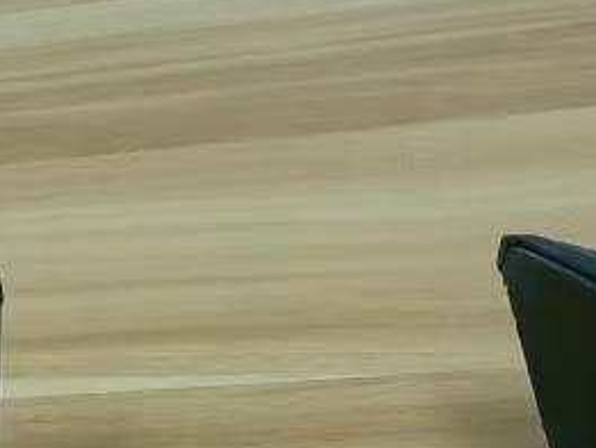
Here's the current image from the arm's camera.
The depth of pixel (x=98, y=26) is 25.8 cm.
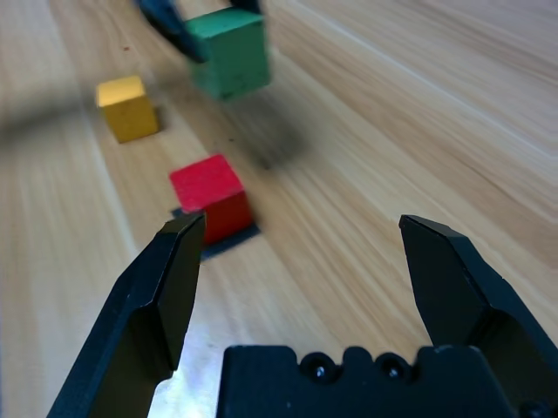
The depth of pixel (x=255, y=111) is 31.5 cm.
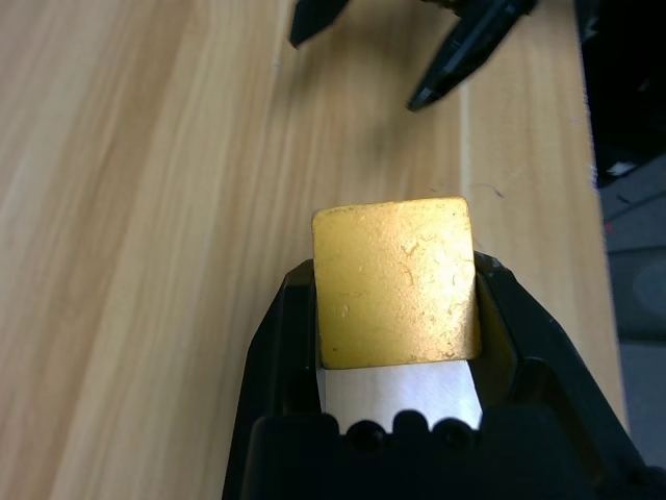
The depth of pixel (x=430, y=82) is 17.8 cm.
